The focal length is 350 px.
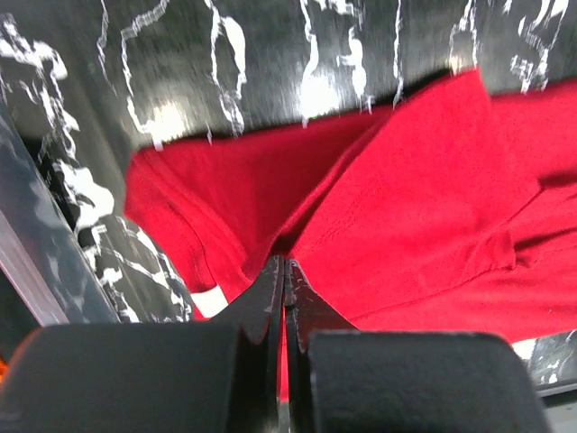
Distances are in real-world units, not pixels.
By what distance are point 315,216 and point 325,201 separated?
0.012 m

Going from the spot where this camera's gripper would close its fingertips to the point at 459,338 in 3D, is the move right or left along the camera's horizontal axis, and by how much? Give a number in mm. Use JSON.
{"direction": "right", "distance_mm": 18}

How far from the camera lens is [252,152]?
21.7 cm

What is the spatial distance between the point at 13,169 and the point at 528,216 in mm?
336

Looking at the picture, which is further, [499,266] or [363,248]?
[499,266]

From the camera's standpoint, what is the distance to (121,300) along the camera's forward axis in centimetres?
25.8

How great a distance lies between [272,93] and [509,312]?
0.915 feet

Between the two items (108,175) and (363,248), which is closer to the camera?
(108,175)

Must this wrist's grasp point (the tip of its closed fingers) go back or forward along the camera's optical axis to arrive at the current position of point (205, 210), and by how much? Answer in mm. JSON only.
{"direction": "forward", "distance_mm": 75}

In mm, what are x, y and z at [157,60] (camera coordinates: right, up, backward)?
(-74, 88, -194)

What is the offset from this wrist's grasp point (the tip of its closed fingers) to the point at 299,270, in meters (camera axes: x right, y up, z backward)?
(0.005, 0.002, 0.025)

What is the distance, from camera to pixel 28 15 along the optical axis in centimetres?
17.7

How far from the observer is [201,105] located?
20.7 centimetres

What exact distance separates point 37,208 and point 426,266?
0.269m

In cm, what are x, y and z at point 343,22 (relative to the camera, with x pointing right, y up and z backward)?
(3.1, 11.2, -19.8)

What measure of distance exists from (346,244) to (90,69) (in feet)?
0.623

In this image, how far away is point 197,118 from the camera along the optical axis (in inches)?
8.27

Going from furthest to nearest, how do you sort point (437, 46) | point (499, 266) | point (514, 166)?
point (499, 266), point (514, 166), point (437, 46)

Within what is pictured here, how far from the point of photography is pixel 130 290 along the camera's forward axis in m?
0.255

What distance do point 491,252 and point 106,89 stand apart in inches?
11.40

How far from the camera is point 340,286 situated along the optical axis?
263 millimetres

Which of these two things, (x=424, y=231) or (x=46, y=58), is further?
(x=424, y=231)

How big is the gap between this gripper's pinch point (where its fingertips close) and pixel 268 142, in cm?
9.5

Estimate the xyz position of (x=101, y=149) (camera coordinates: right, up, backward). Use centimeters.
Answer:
(-11.4, 4.2, -21.0)

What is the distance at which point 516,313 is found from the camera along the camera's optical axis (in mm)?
312

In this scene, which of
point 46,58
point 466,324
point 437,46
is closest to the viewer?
point 46,58

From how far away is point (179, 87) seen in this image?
0.201m
